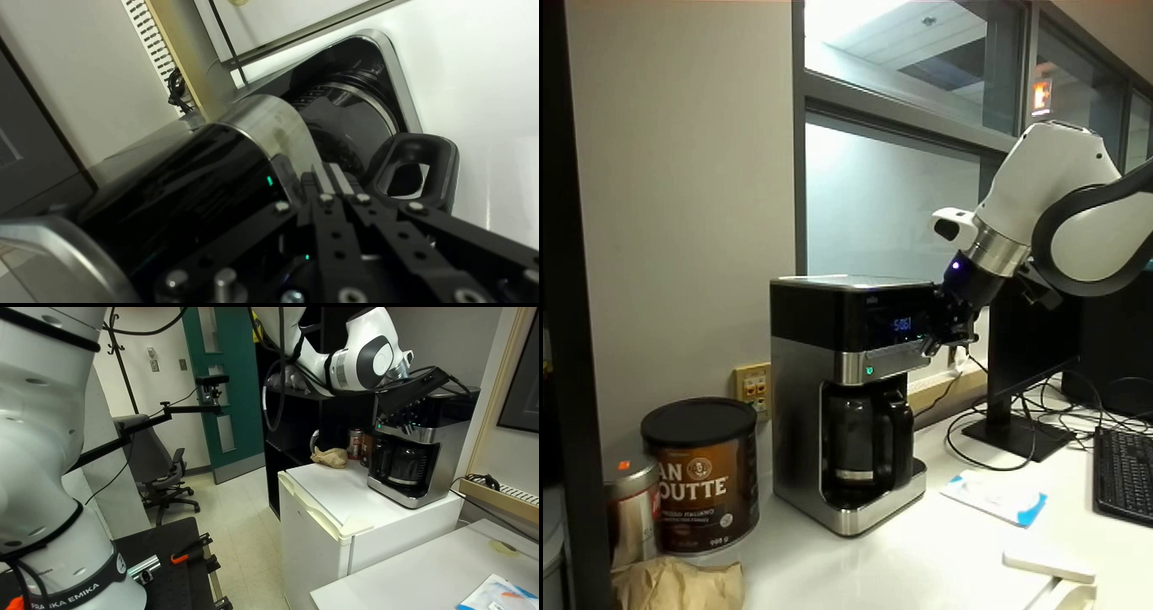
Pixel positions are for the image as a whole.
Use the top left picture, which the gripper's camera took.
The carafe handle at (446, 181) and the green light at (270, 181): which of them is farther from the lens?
The carafe handle is further.
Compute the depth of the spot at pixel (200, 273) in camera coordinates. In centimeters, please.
Its depth is about 8.7 cm.
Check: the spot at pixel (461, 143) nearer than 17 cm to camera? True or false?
False
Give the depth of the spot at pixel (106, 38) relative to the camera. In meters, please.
0.506 m, roughly.
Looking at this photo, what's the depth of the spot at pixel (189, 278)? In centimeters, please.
Close to 8.5 cm.
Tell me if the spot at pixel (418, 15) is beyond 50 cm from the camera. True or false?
False
